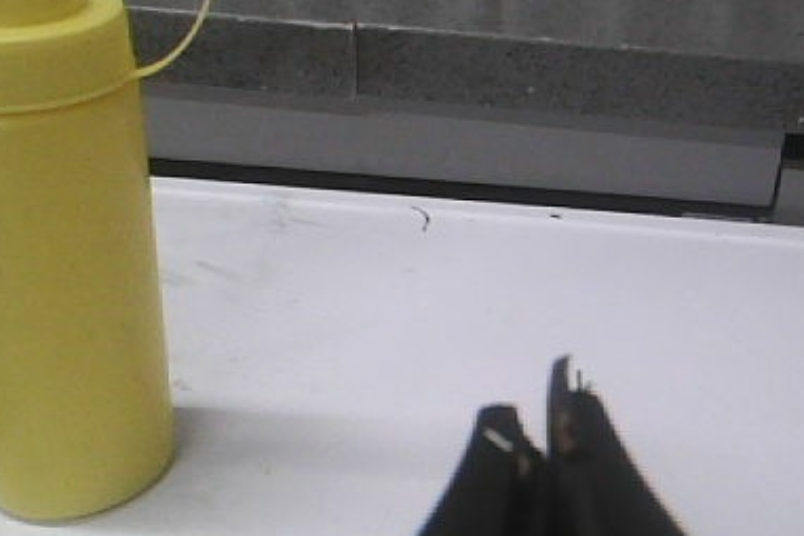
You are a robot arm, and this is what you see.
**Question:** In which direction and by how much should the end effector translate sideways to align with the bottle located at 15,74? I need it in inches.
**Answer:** Around 5.4in to the left.

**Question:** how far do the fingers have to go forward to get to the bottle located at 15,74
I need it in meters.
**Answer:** About 0.168m along the axis.

